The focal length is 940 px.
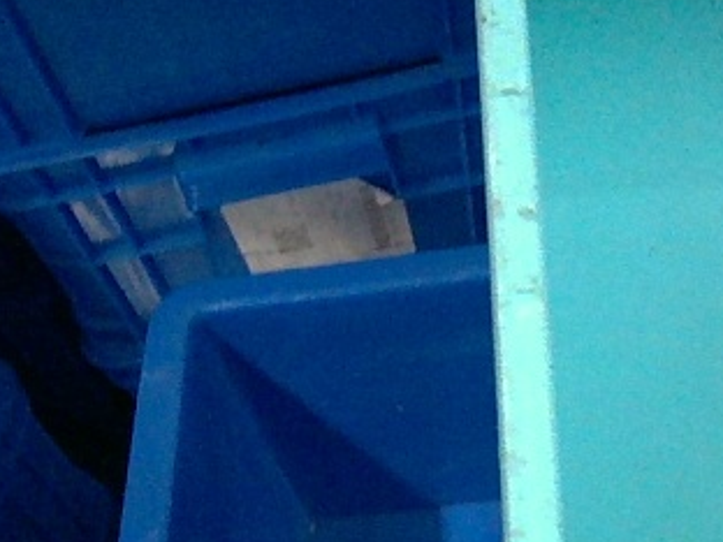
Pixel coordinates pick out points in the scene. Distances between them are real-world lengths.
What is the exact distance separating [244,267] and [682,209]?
1.292 ft

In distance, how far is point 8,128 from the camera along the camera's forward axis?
46.8 cm

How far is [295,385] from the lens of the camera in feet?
1.25

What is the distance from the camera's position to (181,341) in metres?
0.35

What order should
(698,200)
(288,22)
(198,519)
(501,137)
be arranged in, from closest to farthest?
1. (501,137)
2. (698,200)
3. (198,519)
4. (288,22)

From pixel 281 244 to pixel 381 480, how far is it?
0.16 metres

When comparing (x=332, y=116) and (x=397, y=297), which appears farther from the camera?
(x=332, y=116)

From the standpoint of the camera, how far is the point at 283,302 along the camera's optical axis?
1.164 ft

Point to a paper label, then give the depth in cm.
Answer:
(311, 230), 52.5 cm

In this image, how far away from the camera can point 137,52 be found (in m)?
0.45

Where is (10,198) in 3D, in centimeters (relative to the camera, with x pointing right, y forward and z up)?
(-17.5, 49.4, 3.5)

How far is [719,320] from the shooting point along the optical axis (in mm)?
162

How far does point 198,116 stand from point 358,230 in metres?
0.10

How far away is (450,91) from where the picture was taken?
1.567 ft

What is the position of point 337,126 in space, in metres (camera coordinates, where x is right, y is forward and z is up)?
(-0.011, 0.483, 0.071)

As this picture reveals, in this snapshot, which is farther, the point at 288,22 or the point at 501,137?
the point at 288,22

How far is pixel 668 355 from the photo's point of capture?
0.526ft

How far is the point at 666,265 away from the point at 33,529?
1.745 feet
